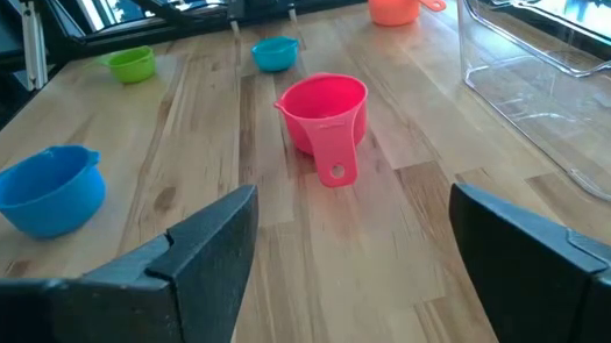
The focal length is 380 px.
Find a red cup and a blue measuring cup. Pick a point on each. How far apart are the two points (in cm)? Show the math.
Red cup: pixel (321, 105), depth: about 37.8 cm
Blue measuring cup: pixel (63, 197), depth: about 29.0 cm
Offset in the image plane: about 21.5 cm
Depth offset = 37.8 - 29.0 = 8.8 cm
Total distance = sqrt(offset in the image plane^2 + depth offset^2) = sqrt(21.5^2 + 8.8^2) = 23.2 cm
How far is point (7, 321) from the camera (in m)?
0.036
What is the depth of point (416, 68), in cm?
46.7
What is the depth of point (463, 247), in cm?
9.7
